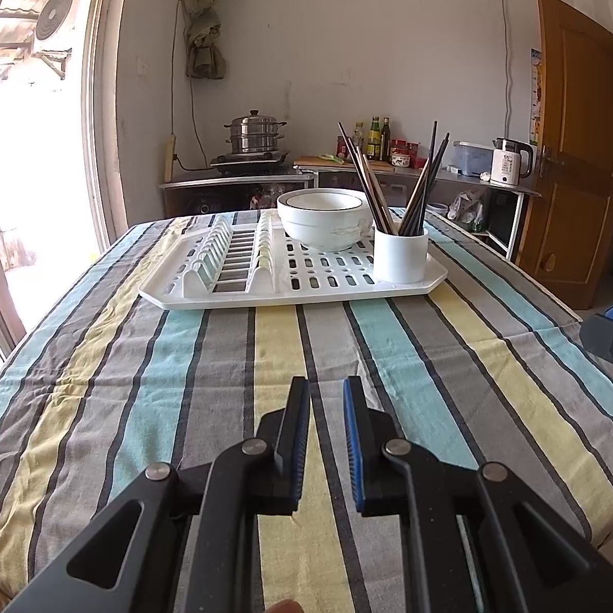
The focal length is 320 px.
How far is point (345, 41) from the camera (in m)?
1.297
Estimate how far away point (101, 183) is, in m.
0.956
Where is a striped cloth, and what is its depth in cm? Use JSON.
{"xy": [480, 368], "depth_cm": 26.5}
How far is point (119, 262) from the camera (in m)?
0.458
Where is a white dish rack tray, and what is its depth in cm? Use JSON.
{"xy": [220, 266], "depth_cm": 42.0}
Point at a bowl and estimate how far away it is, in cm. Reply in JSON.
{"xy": [328, 219], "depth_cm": 41.4}
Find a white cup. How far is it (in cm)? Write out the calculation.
Pixel: (400, 259)
Edge pixels: (373, 256), (426, 257)
Size in the image = sqrt((426 - 373)^2 + (257 - 256)^2) = 53 px
Actual size ≈ 6.5 cm
Depth = focal length * actual size / size in the image = 320 * 6.5 / 53 = 39.2 cm
